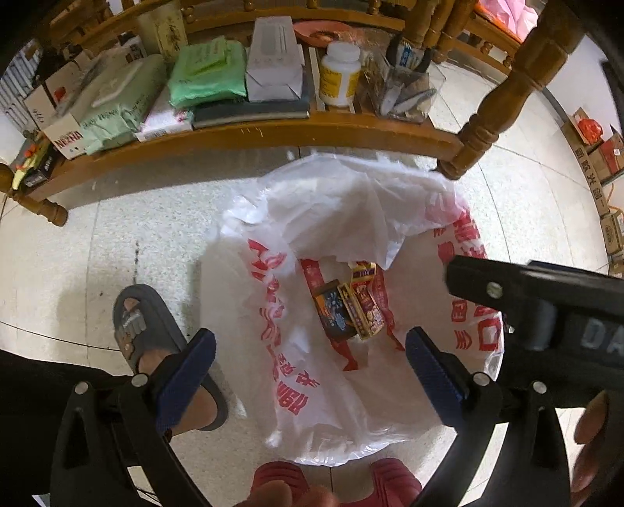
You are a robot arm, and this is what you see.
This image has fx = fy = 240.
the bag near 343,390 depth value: 0.22 m
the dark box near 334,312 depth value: 0.35 m
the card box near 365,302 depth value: 0.34 m
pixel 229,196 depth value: 0.42 m
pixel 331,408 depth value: 0.19 m
